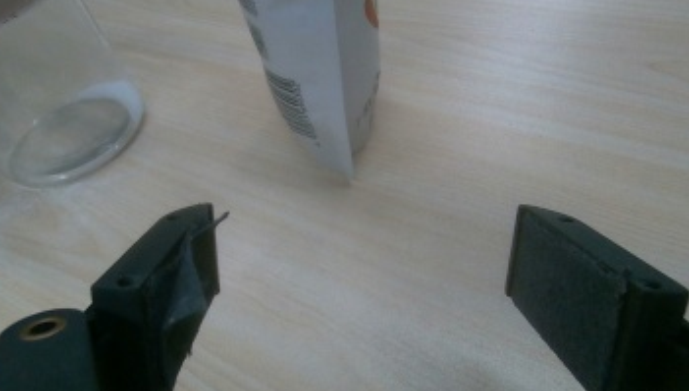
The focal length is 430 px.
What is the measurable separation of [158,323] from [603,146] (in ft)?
0.598

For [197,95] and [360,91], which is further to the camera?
[197,95]

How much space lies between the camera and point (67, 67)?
177mm

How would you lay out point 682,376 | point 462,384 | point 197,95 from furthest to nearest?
point 197,95 → point 462,384 → point 682,376

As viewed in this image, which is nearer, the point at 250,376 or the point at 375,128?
the point at 250,376

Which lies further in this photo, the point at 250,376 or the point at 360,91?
the point at 360,91

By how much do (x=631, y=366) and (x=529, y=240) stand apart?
0.029 m

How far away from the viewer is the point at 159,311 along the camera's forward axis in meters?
0.066

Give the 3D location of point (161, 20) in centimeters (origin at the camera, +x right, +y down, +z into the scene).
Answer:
(-13.2, -12.6, 30.1)

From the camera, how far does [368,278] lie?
15.5 centimetres

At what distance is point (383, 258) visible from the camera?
160 mm

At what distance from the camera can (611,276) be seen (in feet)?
0.227

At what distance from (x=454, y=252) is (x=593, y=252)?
3.30 inches

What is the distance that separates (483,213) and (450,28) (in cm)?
13.0

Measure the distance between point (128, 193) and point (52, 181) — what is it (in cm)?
4.4

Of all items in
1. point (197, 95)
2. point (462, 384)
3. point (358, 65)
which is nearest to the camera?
point (462, 384)

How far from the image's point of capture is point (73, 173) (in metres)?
0.204

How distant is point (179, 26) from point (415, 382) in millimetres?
274

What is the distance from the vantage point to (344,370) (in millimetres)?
135

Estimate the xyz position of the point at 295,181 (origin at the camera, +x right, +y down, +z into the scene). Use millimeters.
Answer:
(-22, -6, 189)

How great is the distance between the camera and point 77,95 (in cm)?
18.5

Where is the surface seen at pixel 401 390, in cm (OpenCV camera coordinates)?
(1.7, 5.9, 13.0)

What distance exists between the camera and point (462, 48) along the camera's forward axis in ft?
0.769
